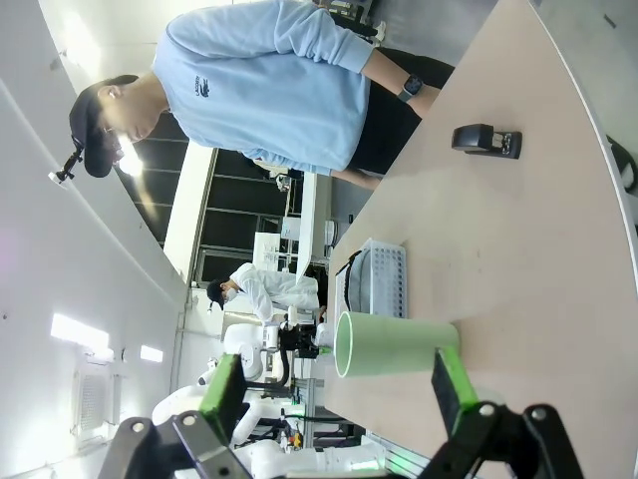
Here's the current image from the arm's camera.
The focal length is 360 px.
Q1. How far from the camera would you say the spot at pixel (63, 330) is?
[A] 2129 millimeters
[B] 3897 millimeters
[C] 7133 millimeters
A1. A

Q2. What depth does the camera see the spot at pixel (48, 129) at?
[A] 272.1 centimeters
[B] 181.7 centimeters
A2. B

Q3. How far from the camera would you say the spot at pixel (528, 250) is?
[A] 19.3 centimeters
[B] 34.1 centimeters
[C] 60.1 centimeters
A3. B

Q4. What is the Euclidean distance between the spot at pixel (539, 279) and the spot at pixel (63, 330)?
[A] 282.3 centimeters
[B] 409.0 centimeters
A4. A

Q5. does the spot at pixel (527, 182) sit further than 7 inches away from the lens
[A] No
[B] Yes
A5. B

